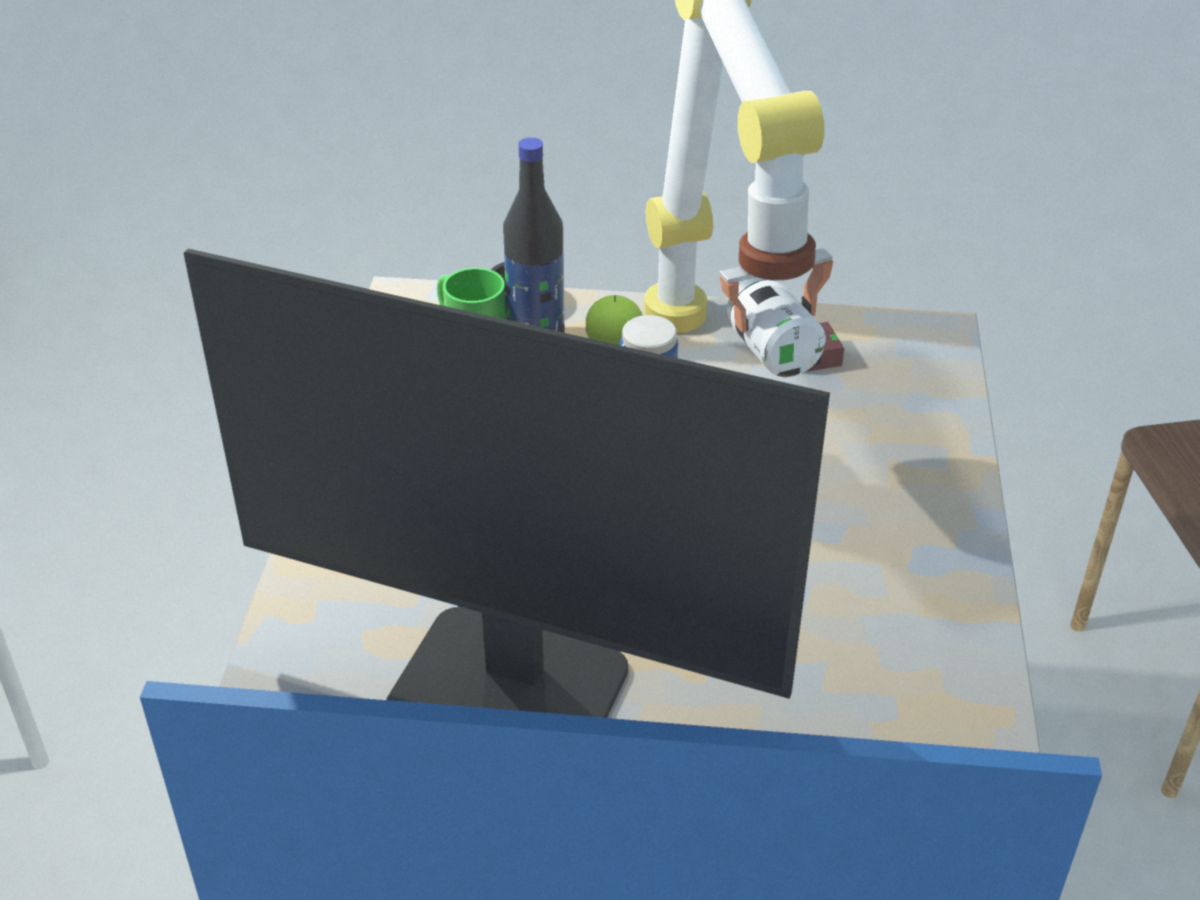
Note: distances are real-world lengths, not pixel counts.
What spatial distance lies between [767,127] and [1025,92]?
3149 mm

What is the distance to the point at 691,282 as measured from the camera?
2.048 meters

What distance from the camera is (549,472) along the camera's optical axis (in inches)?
54.00

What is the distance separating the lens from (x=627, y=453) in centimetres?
132.3

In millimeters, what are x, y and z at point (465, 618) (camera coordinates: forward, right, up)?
(1661, -145, -182)

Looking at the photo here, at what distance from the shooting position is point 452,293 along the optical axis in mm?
2018

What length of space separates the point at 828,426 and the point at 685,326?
26.0cm

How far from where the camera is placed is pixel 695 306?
206.2 centimetres

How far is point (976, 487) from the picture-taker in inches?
72.39

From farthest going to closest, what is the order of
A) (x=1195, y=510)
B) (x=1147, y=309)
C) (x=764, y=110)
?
1. (x=1147, y=309)
2. (x=1195, y=510)
3. (x=764, y=110)

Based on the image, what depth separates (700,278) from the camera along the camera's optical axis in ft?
12.195

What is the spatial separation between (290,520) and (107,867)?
1181 millimetres

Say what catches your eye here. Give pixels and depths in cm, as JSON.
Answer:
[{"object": "jar", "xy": [778, 328], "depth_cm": 168.4}]

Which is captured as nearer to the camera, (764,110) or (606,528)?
(606,528)

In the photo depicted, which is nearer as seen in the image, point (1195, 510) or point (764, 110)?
point (764, 110)

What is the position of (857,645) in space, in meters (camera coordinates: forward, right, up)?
(1.646, 0.276, -0.210)

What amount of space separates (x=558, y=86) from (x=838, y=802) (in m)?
3.379

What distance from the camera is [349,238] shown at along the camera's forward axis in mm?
3848
